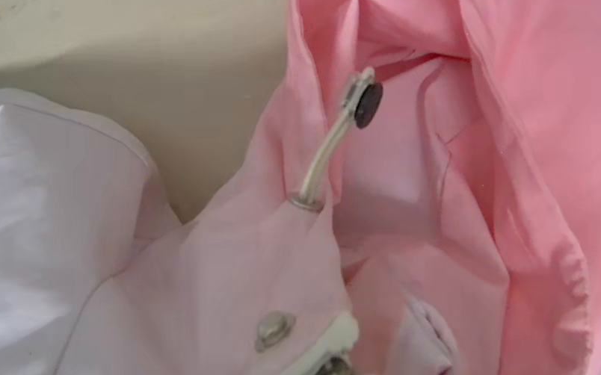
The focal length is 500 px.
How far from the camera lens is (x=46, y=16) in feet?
1.166

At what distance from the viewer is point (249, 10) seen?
0.314 meters

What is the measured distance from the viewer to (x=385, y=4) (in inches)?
8.92

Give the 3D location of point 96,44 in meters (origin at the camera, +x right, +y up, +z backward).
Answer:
(-0.134, 0.090, -0.342)

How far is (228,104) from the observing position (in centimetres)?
31.0

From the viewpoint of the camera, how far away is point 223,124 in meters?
0.310

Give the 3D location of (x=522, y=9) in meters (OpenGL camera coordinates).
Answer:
(0.098, 0.074, -0.209)

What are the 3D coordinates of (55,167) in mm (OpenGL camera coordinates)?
(-120, 11, -264)

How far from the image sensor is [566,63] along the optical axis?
0.682 ft

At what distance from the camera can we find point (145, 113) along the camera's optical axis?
12.79 inches

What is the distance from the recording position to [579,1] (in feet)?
0.691

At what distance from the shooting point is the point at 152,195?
292 mm
